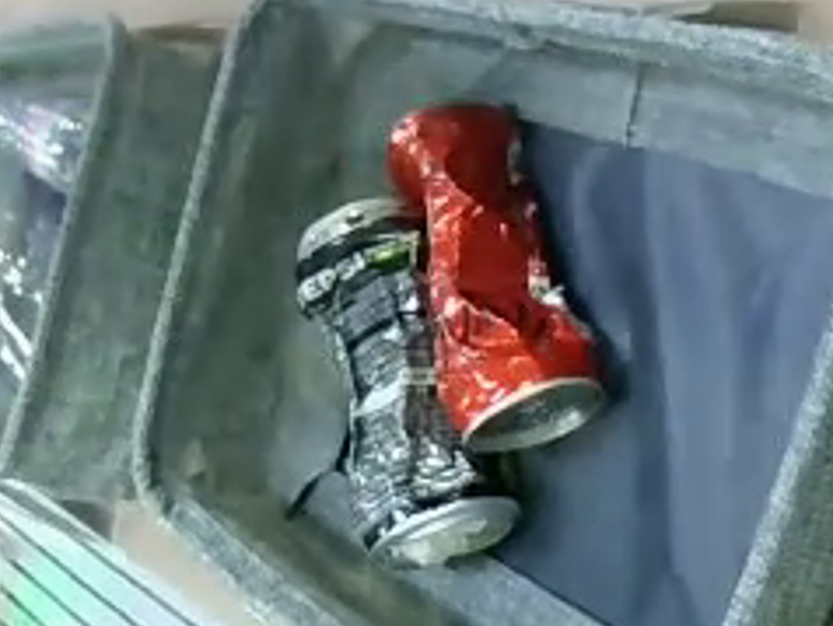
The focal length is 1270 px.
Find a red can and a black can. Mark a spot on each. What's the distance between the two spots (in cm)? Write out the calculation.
Red can: at (491, 271), depth ≈ 44.2 cm
Black can: at (390, 386), depth ≈ 47.3 cm
Offset in the image plane ≈ 5.3 cm
Depth offset = 47.3 - 44.2 = 3.1 cm
Straight-line distance = √(offset in the image plane² + depth offset²) = √(5.3² + 3.1²) = 6.1 cm
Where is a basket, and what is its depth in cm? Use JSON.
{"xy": [281, 225], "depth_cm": 53.1}
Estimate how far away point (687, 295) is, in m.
0.413
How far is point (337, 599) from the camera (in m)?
0.461
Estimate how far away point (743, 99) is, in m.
0.391
